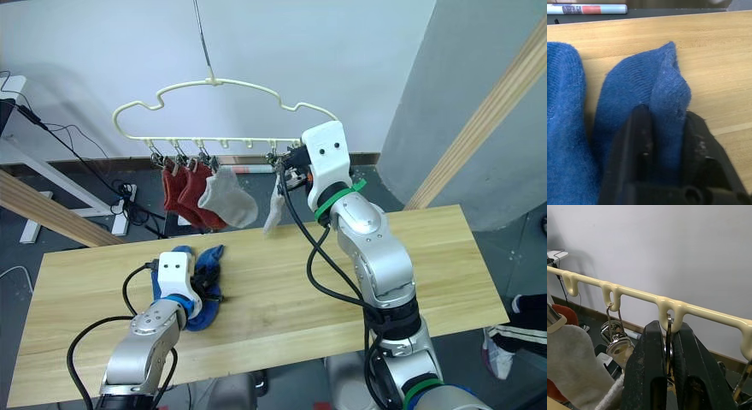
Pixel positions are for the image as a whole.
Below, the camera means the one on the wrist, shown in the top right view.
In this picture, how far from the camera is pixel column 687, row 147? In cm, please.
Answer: about 7.4 centimeters
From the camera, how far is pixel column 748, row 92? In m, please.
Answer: about 0.133 meters
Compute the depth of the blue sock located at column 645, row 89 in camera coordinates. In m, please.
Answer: about 0.103 meters
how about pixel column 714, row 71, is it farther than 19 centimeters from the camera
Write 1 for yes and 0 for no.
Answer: 0
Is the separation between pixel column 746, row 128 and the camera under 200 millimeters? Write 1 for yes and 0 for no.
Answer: 1
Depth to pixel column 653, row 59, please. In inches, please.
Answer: about 4.4 inches
